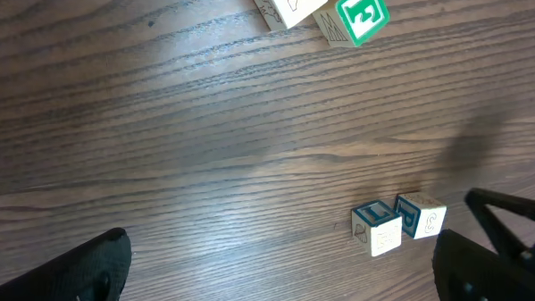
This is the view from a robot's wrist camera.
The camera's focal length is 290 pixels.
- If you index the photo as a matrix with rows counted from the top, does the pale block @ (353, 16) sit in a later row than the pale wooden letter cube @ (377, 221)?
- No
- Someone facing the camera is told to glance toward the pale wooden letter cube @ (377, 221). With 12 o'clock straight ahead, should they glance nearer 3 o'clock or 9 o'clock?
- 9 o'clock
